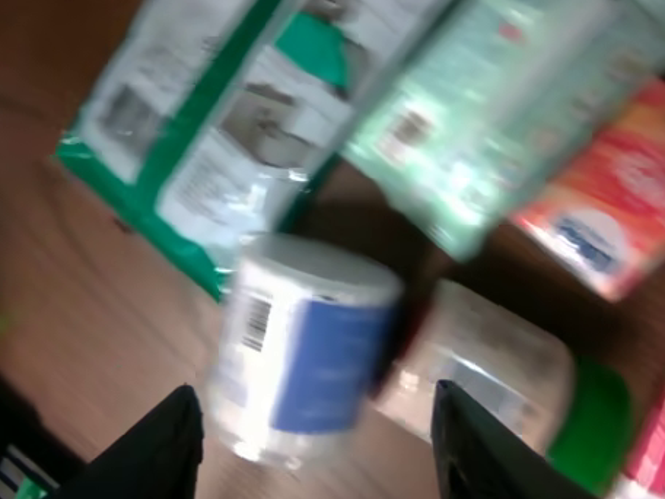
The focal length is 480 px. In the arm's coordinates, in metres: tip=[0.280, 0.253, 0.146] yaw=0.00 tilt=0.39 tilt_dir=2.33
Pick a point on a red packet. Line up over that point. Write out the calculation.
Red packet: pixel (659, 174)
Where the gripper would land: (376, 305)
Gap right in the picture ~ 0.102 m
Gap up in the picture ~ 0.052 m
Picture right, in the arm's axes = (cos(yaw), sin(yaw)) = (cos(0.00), sin(0.00)) = (1.000, 0.000)
Picture up, in the arm's axes = (-sin(yaw), cos(yaw)) = (0.000, 1.000)
Move = gap right * picture right + gap up * picture up = 0.102 * (1.000, 0.000) + 0.052 * (0.000, 1.000) = (0.102, 0.052) m
Goal = tip + move = (0.280, 0.253) + (0.102, 0.052) = (0.382, 0.305) m
Length of the move = sqrt(0.102**2 + 0.052**2) = 0.114 m
Lined up before the move (within 0.02 m)? 0.114 >= 0.02, so no
